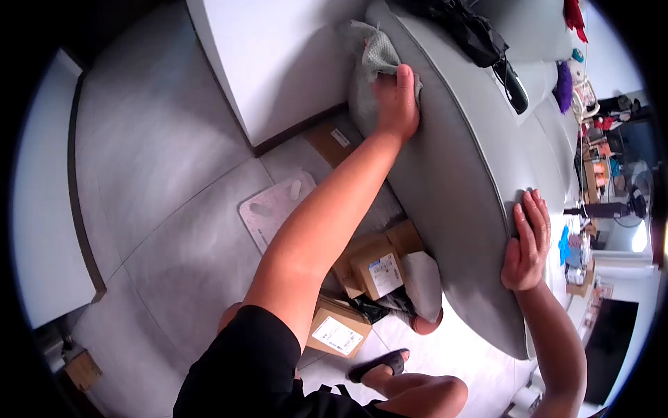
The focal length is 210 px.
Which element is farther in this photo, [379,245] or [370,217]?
[370,217]

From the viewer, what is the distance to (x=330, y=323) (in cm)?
50.4

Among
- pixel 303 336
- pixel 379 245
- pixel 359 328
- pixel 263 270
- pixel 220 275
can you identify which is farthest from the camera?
pixel 220 275

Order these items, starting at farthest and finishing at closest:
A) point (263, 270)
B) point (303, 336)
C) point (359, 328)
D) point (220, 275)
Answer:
point (220, 275), point (359, 328), point (263, 270), point (303, 336)

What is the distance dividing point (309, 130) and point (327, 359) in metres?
0.892

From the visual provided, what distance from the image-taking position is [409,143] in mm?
350

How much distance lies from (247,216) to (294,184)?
0.194 m

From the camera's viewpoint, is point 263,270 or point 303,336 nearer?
point 303,336

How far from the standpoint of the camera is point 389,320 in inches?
30.91

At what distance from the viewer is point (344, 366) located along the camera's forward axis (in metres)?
0.716

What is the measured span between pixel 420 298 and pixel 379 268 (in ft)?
0.578

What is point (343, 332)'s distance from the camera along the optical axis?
50.9 centimetres

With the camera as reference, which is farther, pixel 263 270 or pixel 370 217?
pixel 370 217

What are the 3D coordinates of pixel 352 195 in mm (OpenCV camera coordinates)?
(16, -29, 295)

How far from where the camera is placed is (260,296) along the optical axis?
0.781ft

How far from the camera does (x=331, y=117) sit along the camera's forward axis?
759mm

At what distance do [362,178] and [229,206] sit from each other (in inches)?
21.83

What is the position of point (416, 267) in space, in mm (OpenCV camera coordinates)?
(214, 146, 568)

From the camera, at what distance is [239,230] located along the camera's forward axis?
682mm

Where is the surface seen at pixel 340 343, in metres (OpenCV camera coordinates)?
(-0.002, 0.343, 0.504)

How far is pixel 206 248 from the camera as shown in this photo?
25.09 inches

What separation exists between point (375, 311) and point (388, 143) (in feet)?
1.830

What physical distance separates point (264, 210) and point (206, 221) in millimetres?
221
